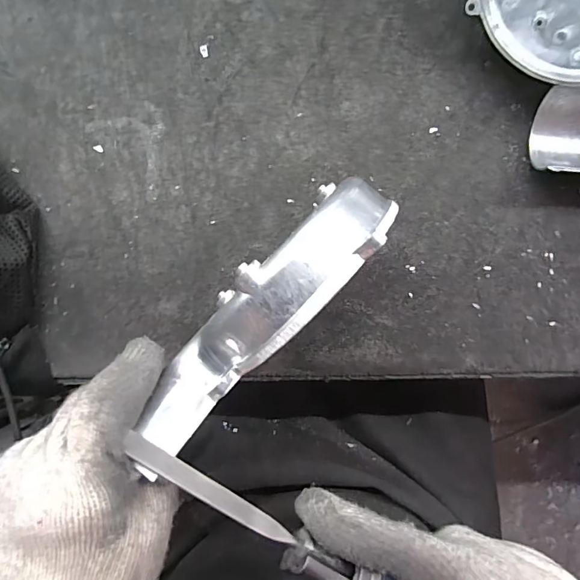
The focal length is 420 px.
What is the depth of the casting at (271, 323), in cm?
20.0
